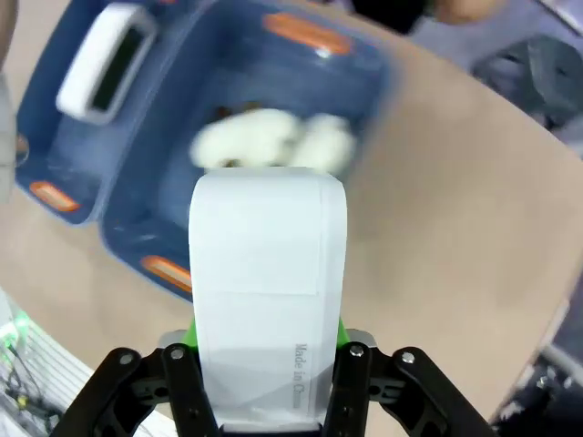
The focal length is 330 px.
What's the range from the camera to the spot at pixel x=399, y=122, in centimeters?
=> Looks like 34.5 centimeters.
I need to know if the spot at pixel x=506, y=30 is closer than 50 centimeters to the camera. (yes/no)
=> no
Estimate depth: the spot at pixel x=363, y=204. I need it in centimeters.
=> 35.8 centimeters.
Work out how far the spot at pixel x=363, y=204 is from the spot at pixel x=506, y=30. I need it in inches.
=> Just about 51.6 inches.
